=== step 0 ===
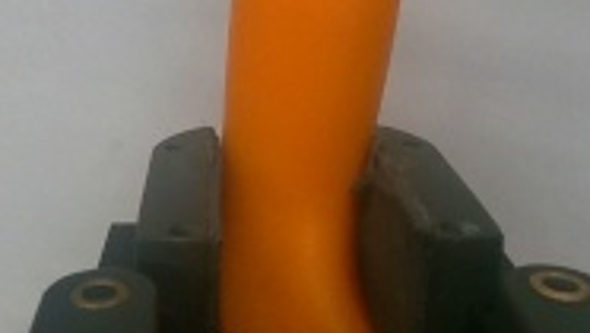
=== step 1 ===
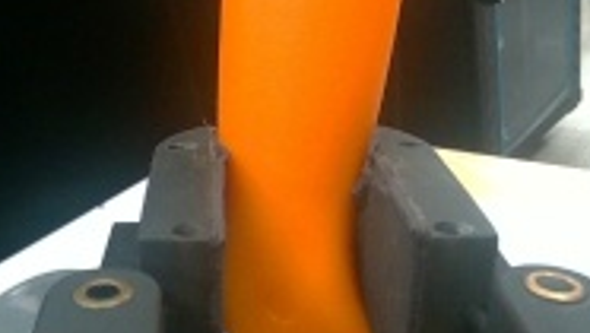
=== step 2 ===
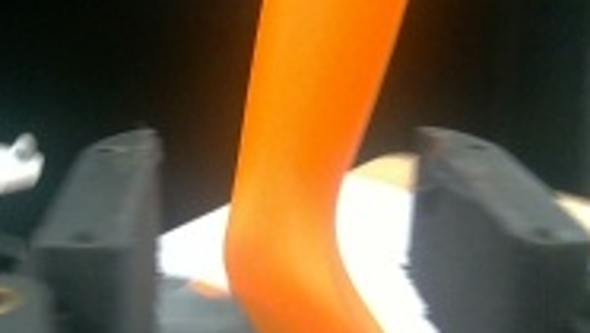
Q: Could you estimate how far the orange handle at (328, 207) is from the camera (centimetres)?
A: 9.3 cm from the camera.
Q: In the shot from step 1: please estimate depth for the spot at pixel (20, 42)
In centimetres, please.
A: The spot at pixel (20, 42) sits about 114.0 cm away.
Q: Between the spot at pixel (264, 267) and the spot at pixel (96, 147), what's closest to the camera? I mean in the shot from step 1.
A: It's the spot at pixel (264, 267).
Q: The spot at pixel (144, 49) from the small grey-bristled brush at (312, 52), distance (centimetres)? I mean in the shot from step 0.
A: I'd say 9.3 cm.
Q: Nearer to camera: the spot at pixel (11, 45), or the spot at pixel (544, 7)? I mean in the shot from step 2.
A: The spot at pixel (11, 45) is the nearer one.
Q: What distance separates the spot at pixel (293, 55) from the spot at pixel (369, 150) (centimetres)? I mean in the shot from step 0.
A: 1.8 cm or so.
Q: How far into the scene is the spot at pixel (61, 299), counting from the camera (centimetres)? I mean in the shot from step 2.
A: About 7.4 cm.
